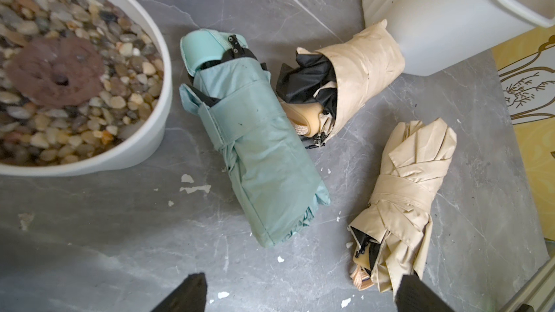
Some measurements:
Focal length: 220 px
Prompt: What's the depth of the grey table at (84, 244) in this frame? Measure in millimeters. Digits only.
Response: 152

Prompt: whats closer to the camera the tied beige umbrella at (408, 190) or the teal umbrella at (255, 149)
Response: teal umbrella

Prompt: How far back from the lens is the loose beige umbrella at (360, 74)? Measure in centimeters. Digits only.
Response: 20.4

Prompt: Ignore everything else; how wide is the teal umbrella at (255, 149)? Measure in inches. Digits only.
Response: 2.3

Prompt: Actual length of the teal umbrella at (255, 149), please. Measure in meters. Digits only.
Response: 0.159

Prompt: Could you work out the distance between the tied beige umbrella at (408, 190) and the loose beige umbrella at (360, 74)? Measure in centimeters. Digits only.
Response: 11.7

